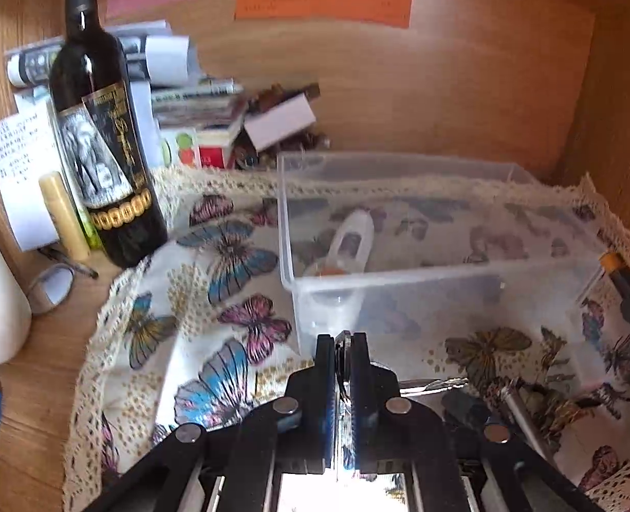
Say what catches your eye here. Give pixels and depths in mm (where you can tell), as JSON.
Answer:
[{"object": "clear plastic bin", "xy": [446, 287]}, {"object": "metal rod", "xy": [523, 415], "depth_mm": 143}, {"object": "wine bottle", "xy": [97, 138], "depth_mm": 183}]

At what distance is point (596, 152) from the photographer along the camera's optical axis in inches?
12.34

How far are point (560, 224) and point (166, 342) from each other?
17.86 inches

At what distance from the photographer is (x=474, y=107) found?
0.363 metres

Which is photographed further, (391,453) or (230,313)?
(230,313)

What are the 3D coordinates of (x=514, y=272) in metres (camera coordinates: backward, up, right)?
(-0.160, -0.009, 0.117)

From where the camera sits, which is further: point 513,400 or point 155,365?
point 155,365

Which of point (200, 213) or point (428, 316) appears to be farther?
point (200, 213)

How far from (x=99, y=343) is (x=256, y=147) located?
0.237 meters

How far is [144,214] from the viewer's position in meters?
0.249

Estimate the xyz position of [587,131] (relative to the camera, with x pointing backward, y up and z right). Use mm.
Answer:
(-325, 200, 415)

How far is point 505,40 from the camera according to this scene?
0.291 metres

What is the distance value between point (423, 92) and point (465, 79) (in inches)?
2.50

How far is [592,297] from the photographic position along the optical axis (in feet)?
0.758

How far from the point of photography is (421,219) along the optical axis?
12.46 inches

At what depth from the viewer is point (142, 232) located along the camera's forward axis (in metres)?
0.253

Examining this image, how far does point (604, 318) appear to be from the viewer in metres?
0.206

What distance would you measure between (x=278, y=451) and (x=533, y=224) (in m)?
0.384
